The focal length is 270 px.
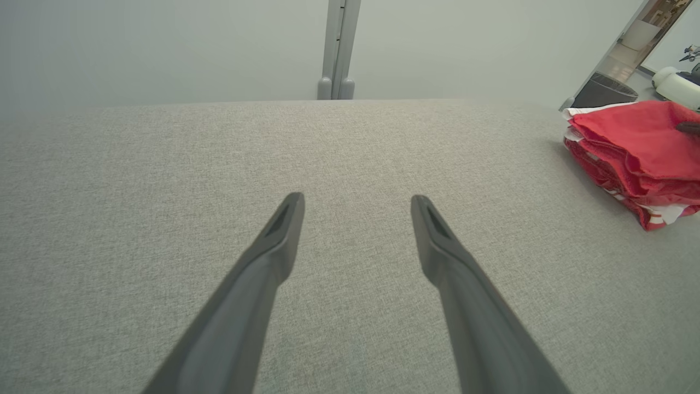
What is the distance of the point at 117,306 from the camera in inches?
6.58

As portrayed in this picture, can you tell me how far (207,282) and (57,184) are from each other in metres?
0.176

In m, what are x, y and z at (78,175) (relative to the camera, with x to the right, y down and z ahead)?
(-0.250, -0.010, 0.231)

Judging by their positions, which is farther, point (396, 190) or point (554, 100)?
point (554, 100)

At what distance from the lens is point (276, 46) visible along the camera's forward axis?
64.2cm

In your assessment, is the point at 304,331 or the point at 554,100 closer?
the point at 304,331

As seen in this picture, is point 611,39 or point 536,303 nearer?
point 536,303

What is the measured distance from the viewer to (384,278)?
0.214 meters

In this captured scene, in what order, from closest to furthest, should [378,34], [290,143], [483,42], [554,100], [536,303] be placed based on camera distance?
[536,303] < [290,143] < [378,34] < [483,42] < [554,100]

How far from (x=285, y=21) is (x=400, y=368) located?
69.3 cm

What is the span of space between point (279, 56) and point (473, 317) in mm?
729

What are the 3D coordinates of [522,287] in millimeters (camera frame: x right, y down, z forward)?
(153, 89, 233)

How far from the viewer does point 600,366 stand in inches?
8.14

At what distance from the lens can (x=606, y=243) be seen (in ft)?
0.961

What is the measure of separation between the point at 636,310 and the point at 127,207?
485mm

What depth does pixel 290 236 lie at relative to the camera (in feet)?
0.274

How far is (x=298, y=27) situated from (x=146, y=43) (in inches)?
13.03

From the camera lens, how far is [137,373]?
0.483ft

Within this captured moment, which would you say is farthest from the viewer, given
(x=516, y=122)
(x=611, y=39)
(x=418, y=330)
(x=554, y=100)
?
(x=554, y=100)

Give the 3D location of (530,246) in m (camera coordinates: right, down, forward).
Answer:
(0.182, 0.060, 0.265)

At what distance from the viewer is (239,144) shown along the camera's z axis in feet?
0.961

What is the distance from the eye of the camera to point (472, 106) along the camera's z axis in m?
0.488

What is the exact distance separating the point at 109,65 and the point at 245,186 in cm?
58.1
